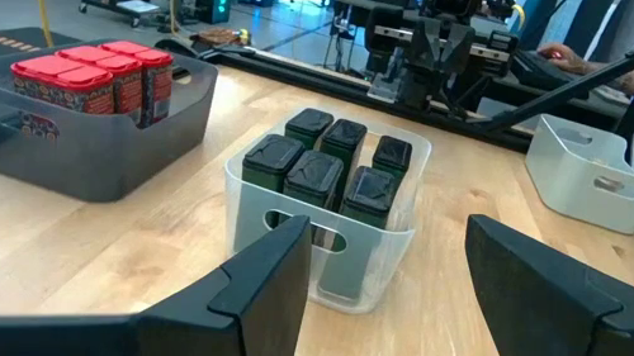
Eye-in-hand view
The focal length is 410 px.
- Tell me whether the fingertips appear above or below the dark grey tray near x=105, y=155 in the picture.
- below
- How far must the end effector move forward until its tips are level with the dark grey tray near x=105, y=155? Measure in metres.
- 0.205 m
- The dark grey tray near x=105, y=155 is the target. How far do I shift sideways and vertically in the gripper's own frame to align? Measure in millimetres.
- 199 mm to the left, 44 mm down
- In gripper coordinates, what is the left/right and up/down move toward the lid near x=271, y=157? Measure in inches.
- 2.5 in to the left, 1.5 in down
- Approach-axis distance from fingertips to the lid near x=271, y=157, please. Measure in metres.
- 0.181 m
